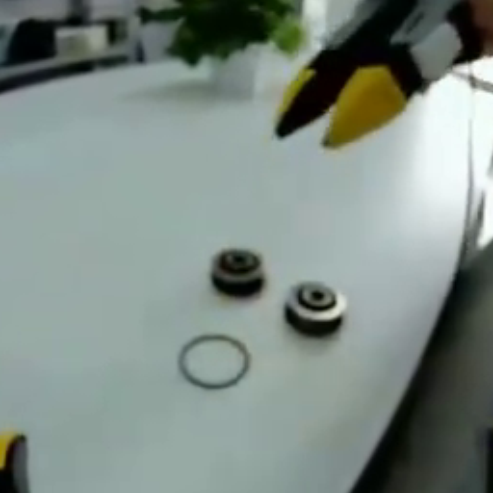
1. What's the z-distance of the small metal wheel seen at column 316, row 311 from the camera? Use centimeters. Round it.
27 centimeters
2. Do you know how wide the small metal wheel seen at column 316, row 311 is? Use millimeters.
42 millimeters
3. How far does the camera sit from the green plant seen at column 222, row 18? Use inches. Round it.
31 inches
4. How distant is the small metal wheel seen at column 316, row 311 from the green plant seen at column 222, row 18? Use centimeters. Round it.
76 centimeters
